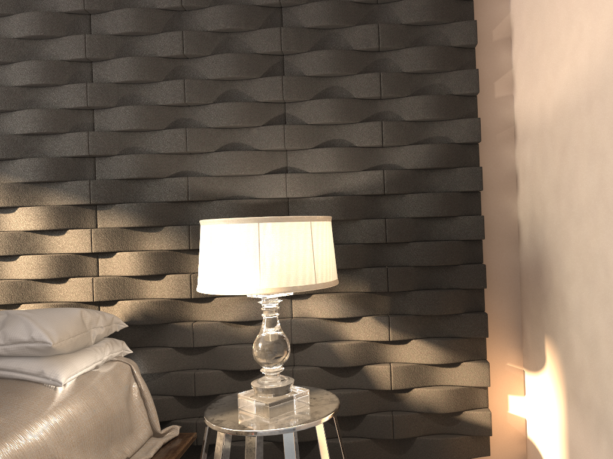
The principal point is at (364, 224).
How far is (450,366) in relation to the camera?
2165 millimetres

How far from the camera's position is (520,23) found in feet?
6.83

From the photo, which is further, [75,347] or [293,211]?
[293,211]

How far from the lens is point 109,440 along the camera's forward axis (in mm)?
1750

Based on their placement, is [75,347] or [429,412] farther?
[429,412]

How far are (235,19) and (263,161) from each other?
59 cm

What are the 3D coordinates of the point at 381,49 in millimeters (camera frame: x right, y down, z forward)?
(72, -721, 2167)

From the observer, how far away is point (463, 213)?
216 centimetres

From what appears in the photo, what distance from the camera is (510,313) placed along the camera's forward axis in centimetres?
222

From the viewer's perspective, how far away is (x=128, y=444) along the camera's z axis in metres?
1.85

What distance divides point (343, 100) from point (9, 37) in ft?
4.63

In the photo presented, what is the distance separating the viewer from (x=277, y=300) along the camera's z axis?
1749mm

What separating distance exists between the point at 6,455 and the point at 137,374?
720 mm

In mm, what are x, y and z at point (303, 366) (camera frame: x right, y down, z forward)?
(-254, 587, 2178)

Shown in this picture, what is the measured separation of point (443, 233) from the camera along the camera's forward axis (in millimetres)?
2170

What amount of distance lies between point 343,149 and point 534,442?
140 centimetres

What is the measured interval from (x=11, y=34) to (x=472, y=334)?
2.26 metres

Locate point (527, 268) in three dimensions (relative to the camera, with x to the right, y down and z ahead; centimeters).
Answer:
(65, 18, 211)

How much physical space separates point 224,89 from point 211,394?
1.25m

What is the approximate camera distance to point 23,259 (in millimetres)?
2161
